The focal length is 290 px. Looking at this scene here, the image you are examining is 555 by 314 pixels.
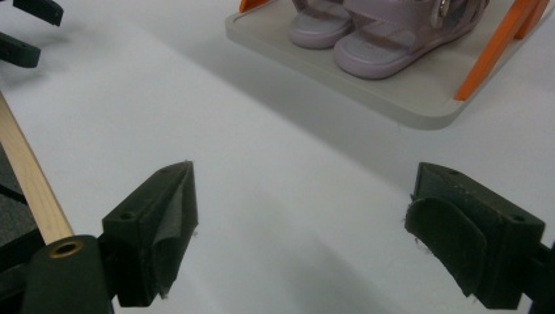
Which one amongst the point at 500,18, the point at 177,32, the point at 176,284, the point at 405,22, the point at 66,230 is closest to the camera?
the point at 176,284

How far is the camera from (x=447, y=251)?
0.080 m

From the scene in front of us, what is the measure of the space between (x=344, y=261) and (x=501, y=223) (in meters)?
0.086

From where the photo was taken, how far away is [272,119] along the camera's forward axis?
8.23 inches

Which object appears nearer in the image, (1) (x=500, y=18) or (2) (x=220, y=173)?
(2) (x=220, y=173)

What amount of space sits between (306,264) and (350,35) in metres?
0.187

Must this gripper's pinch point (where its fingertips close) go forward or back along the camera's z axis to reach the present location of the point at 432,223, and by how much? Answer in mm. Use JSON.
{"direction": "back", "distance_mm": 27}

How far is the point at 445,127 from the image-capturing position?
19.1cm

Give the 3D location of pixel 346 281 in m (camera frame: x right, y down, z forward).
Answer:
(0.032, 0.059, 0.133)

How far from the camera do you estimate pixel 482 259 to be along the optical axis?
2.67 inches

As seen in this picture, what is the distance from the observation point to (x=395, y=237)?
14.5cm

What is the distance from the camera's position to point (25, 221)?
886 mm

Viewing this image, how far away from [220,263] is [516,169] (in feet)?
0.581

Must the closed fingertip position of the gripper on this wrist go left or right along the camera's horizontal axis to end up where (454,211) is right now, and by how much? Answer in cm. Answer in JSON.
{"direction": "right", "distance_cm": 3.9}

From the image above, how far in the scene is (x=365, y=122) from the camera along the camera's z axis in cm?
20.0

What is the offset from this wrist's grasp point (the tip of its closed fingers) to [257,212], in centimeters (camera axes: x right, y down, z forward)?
(-2.0, 2.5, 4.8)

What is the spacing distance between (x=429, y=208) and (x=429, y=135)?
0.120 meters

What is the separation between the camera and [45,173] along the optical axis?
0.626 ft

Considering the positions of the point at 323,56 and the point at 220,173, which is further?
the point at 323,56

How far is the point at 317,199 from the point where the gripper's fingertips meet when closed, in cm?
5.5

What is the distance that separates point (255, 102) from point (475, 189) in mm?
171

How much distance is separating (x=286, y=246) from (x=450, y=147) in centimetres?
12.3

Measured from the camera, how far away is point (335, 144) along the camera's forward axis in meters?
0.189

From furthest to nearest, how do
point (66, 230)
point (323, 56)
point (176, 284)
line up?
point (323, 56) > point (66, 230) > point (176, 284)

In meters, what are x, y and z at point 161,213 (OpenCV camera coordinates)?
(-0.029, 0.015, 0.072)

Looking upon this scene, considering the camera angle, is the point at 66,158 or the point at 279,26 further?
the point at 279,26

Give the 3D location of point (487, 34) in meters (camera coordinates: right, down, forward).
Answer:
(0.186, -0.108, 0.249)
